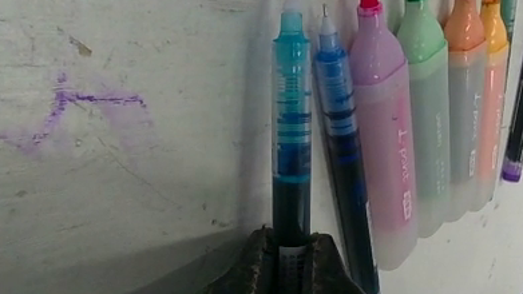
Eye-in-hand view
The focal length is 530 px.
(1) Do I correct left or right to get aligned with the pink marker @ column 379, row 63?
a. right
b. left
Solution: a.
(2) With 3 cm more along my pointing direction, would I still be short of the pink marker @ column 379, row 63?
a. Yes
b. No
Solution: a.
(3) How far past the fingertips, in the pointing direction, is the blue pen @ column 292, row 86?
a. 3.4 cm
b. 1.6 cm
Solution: b.
